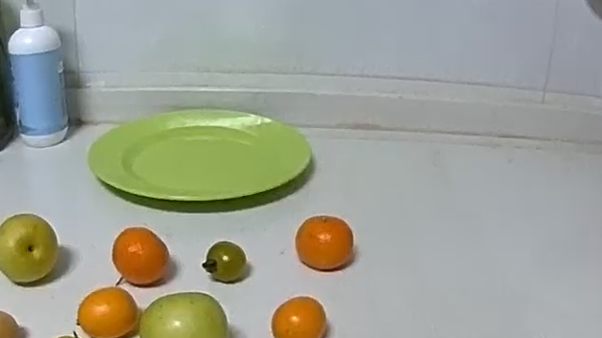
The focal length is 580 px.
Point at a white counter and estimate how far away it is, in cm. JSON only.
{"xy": [419, 291], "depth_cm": 39.8}
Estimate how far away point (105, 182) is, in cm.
50.8
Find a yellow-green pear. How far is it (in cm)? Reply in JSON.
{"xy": [24, 249], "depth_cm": 38.0}
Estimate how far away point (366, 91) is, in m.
0.67
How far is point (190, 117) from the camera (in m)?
0.66
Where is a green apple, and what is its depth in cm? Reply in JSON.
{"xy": [184, 335], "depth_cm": 30.3}
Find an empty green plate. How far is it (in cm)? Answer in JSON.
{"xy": [200, 156], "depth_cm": 59.3}
